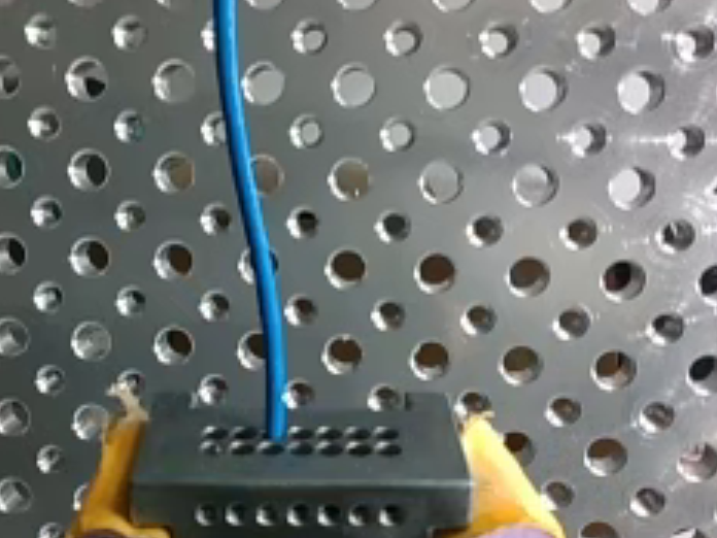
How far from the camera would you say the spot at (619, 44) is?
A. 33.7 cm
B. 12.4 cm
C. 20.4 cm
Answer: C. 20.4 cm
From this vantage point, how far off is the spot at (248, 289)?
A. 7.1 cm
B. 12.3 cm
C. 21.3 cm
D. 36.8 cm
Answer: C. 21.3 cm
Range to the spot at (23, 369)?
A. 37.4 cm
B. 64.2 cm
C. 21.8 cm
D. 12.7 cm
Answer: C. 21.8 cm
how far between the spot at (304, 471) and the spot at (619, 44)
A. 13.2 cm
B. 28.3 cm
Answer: A. 13.2 cm
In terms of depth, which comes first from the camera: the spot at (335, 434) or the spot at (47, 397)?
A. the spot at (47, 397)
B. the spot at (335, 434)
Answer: B. the spot at (335, 434)
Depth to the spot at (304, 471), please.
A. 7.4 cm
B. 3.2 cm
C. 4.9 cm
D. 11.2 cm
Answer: D. 11.2 cm
